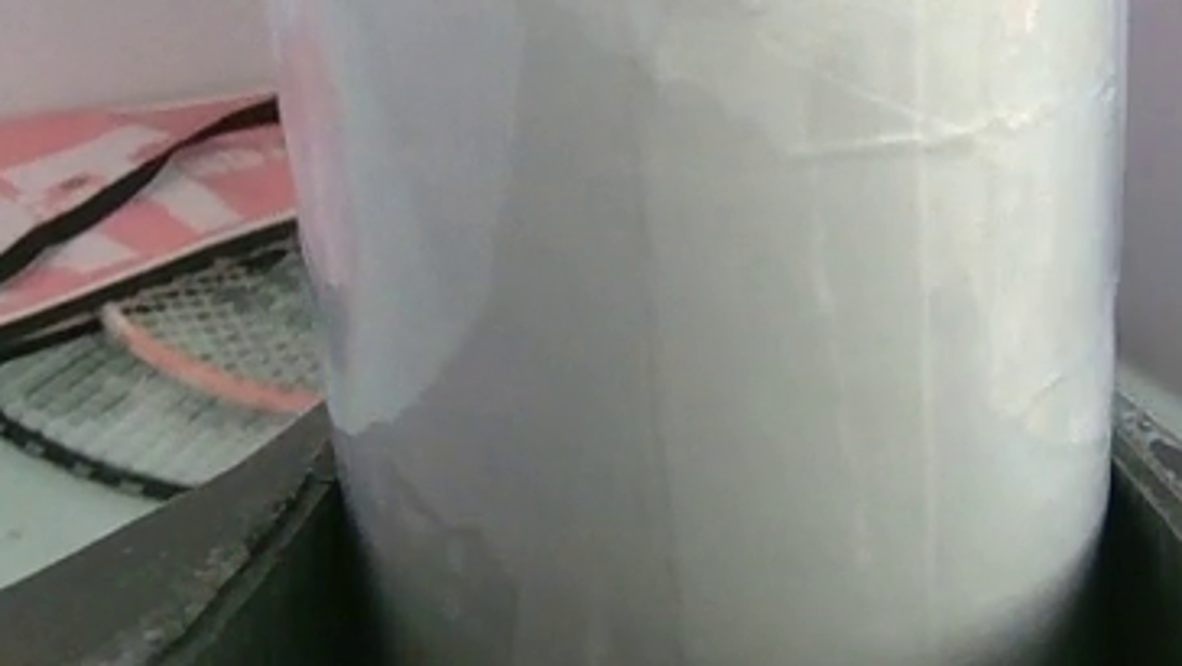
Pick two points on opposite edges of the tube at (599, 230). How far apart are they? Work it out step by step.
Real size: about 5.3 cm
Edges: (306, 230), (1115, 230)
Apparent size = 1115 - 306 = 809 px
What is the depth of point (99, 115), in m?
0.714
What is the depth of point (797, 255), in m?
0.079
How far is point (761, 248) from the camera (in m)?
0.078
